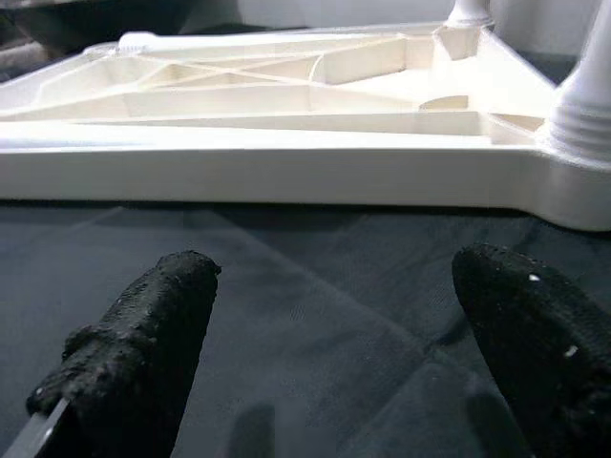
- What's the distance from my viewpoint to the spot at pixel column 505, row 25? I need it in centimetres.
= 44
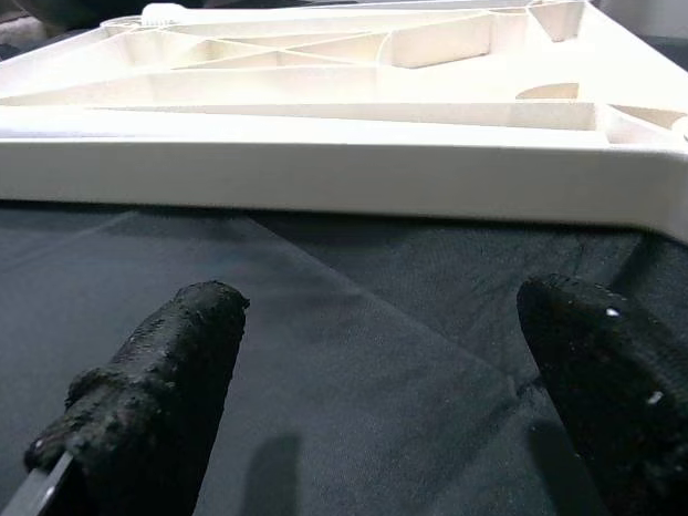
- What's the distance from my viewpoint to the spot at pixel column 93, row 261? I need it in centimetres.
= 19
